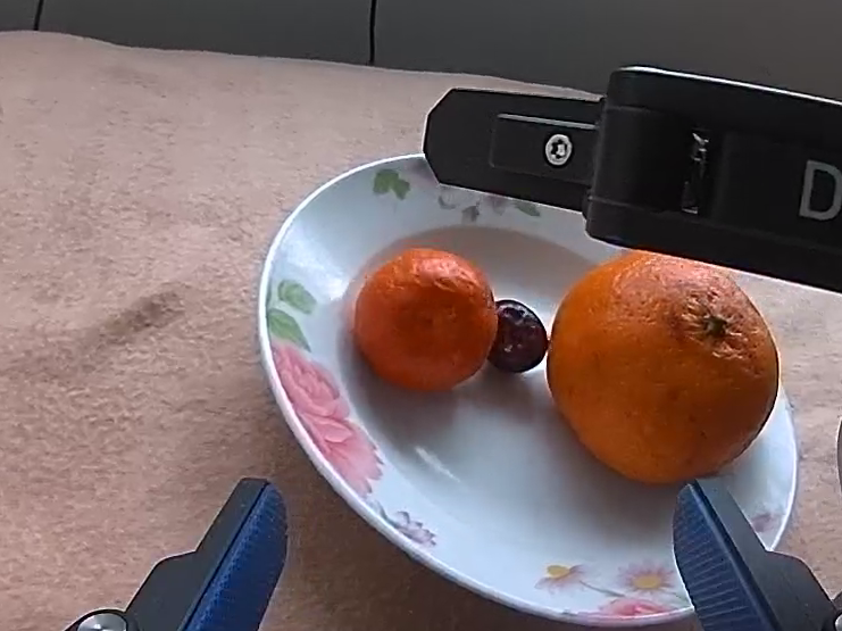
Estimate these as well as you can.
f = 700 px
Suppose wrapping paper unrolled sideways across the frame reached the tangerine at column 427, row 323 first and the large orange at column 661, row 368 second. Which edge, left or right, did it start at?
Left.
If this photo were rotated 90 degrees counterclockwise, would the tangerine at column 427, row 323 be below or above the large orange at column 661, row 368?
Below.
